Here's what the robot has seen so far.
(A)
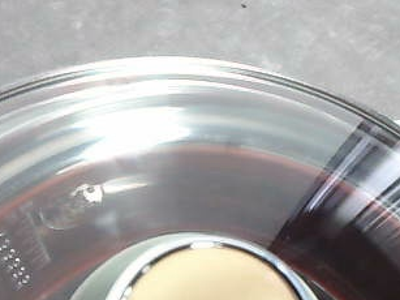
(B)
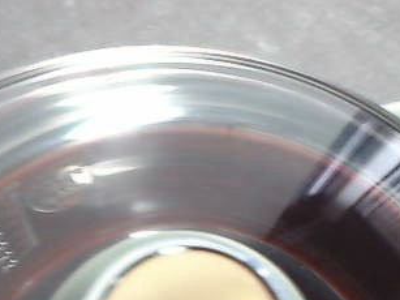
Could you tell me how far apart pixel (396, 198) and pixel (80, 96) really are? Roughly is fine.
121 millimeters
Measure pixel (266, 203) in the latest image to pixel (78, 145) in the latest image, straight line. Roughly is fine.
73 millimeters
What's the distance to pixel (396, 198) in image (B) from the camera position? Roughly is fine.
213 millimeters
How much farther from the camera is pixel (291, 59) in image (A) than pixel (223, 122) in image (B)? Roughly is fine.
212 millimeters
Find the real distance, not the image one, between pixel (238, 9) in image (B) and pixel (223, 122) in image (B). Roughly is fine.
236 millimeters
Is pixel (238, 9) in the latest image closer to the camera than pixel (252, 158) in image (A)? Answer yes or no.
no
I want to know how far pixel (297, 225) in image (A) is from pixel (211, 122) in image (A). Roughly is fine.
49 millimeters
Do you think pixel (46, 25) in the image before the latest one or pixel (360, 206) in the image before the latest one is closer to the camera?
pixel (360, 206) in the image before the latest one
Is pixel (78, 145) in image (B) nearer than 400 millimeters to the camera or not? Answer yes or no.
yes
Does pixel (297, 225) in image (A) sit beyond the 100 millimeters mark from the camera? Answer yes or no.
yes
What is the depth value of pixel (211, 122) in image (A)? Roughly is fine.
218 millimeters
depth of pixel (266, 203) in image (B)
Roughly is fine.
222 millimeters
